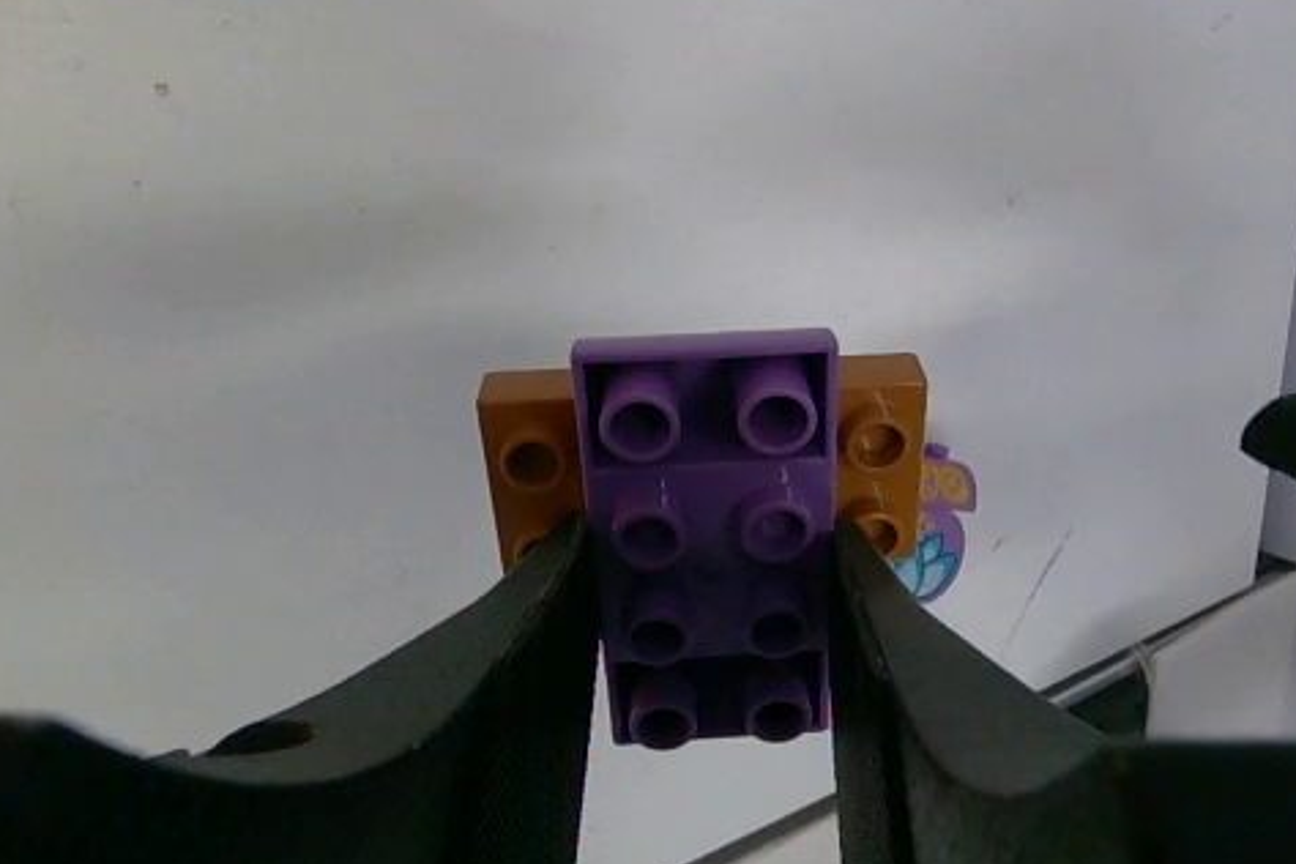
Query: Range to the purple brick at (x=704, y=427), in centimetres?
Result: 13.4 centimetres.
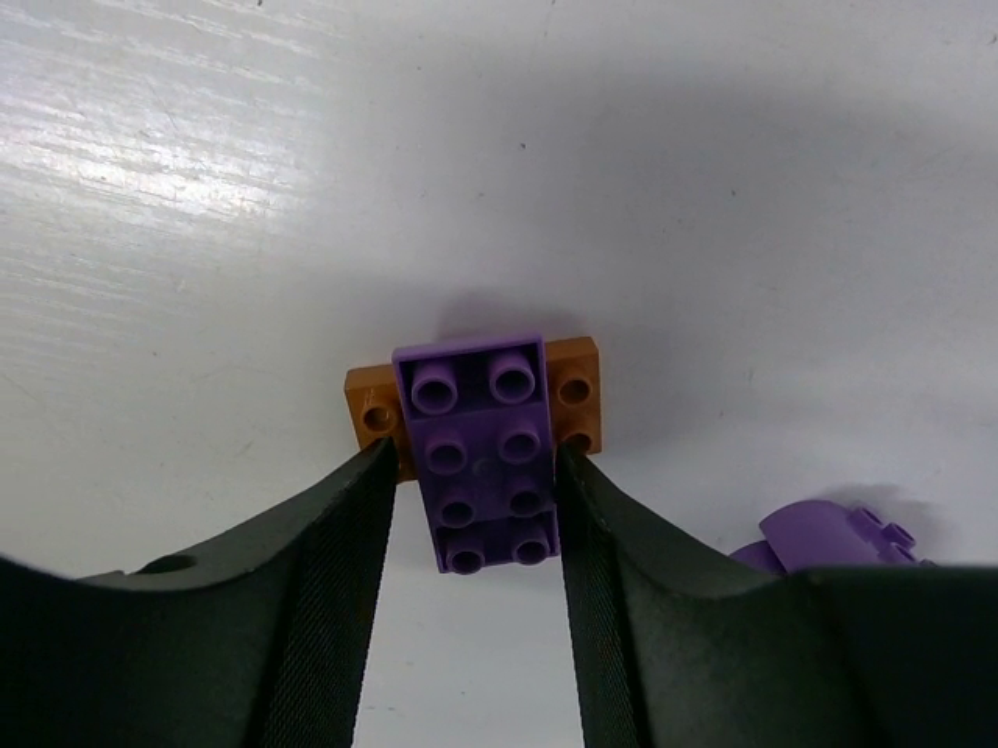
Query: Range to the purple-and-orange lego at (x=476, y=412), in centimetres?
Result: 13.4 centimetres.
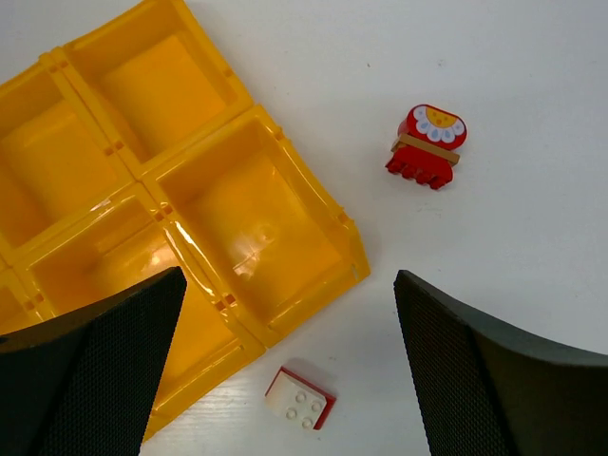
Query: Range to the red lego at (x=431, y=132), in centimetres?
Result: 37.0 centimetres.
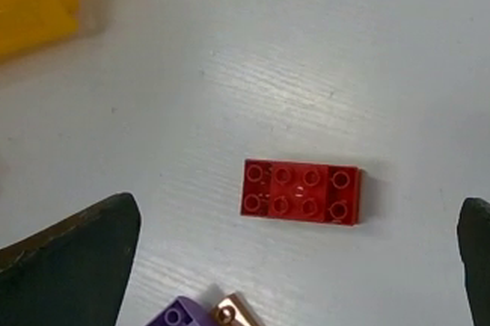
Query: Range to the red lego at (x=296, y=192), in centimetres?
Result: 32.3 centimetres.
